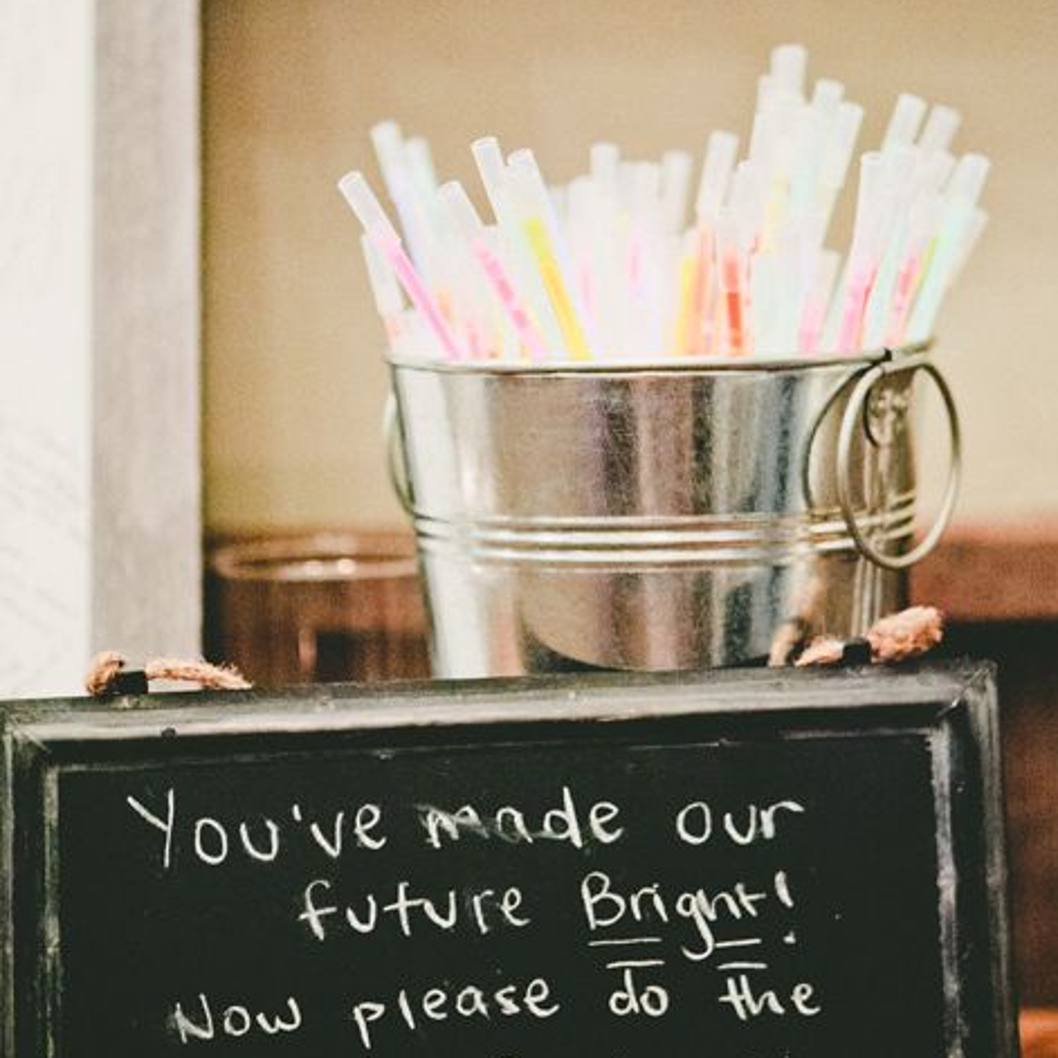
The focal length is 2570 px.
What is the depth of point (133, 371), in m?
0.753
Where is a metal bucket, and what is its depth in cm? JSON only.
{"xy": [657, 506], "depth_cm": 63.5}
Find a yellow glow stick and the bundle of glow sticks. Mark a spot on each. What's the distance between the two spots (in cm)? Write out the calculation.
Yellow glow stick: pixel (555, 288), depth ≈ 66.7 cm
Bundle of glow sticks: pixel (681, 239), depth ≈ 71.5 cm
Offset across the image ≈ 4.0 cm
Depth offset = 71.5 − 66.7 = 4.8 cm
Total distance = √(offset across the image² + depth offset²) = √(4.0² + 4.8²) = 6.2 cm
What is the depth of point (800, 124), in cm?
67.7
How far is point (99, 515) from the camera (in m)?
0.751
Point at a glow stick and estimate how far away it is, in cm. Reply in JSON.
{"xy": [515, 243], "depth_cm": 66.5}
